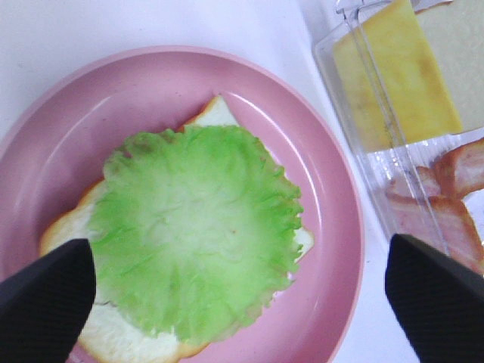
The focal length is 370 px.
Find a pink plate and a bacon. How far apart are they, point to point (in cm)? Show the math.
Pink plate: at (152, 88), depth ≈ 20.8 cm
Bacon: at (459, 169), depth ≈ 32.9 cm
Offset in the image plane ≈ 24.4 cm
Depth offset = 32.9 - 20.8 = 12.1 cm
Distance = √(offset in the image plane² + depth offset²) = √(24.4² + 12.1²) = 27.2 cm
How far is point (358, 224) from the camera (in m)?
0.243
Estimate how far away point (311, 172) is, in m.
0.251
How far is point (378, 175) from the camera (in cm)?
27.4
